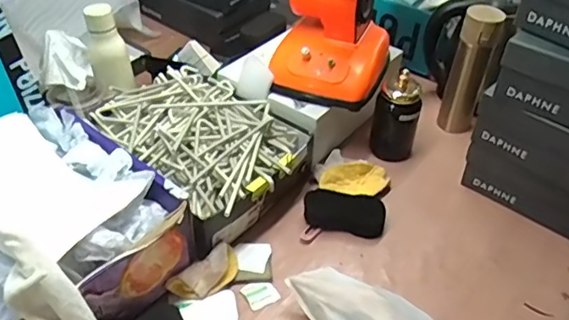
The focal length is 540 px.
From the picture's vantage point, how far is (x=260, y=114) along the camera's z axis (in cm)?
92.1

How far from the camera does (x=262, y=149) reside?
2.818 ft

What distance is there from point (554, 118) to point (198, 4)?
0.770 metres

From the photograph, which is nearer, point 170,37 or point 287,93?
point 287,93

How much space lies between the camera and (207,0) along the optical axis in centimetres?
118.9

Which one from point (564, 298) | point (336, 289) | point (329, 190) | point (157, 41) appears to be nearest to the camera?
point (336, 289)

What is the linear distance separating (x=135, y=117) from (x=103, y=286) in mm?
347

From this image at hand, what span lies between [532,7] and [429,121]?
14.34 inches

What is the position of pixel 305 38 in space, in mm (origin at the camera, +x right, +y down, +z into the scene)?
(35, -206, 920)

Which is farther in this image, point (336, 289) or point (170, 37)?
point (170, 37)

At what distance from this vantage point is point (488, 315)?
2.446 ft

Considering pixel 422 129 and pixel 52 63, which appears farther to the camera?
pixel 422 129

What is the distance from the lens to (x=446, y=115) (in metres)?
1.038

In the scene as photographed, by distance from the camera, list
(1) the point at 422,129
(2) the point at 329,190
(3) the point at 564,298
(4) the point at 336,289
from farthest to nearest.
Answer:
(1) the point at 422,129
(2) the point at 329,190
(3) the point at 564,298
(4) the point at 336,289

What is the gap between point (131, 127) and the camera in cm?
88.0

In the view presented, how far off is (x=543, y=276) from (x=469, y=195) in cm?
17.8

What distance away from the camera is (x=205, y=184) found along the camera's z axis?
2.634ft

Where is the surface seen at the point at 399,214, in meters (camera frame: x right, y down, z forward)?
(0.182, 0.087, 0.862)

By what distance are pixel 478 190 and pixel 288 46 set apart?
15.84 inches

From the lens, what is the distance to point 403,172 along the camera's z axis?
37.65 inches

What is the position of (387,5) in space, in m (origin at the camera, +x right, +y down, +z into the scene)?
(0.214, -0.321, 1.129)

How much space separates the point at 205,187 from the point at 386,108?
0.332 meters

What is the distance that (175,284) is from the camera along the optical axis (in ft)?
2.430
